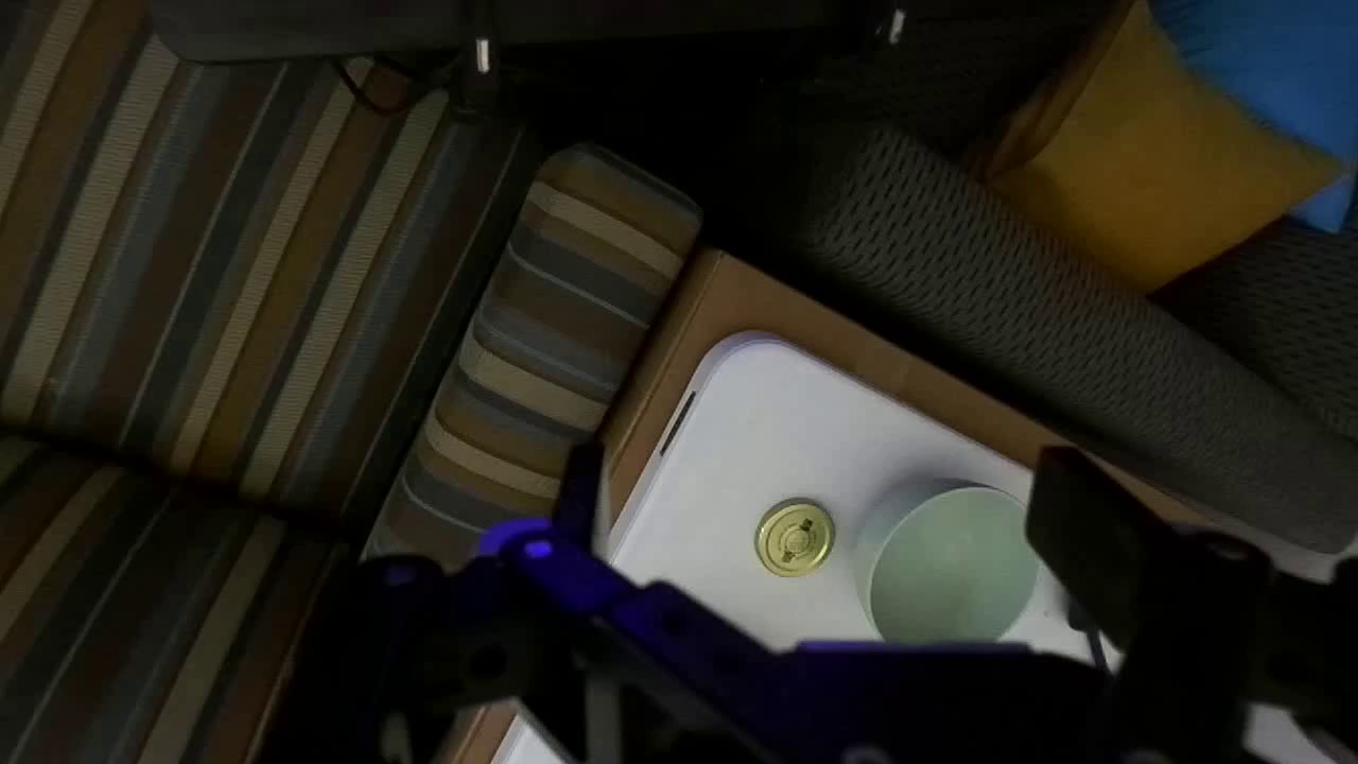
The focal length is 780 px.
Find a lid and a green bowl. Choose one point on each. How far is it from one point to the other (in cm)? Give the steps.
Lid: at (797, 537), depth: about 63.7 cm
Green bowl: at (954, 567), depth: about 66.5 cm
Offset in the image plane: about 14.2 cm
Depth offset = 66.5 - 63.7 = 2.8 cm
Total distance = sqrt(offset in the image plane^2 + depth offset^2) = sqrt(14.2^2 + 2.8^2) = 14.5 cm
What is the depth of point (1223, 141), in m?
0.705
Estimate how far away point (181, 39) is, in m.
0.482
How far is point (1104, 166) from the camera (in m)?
0.711
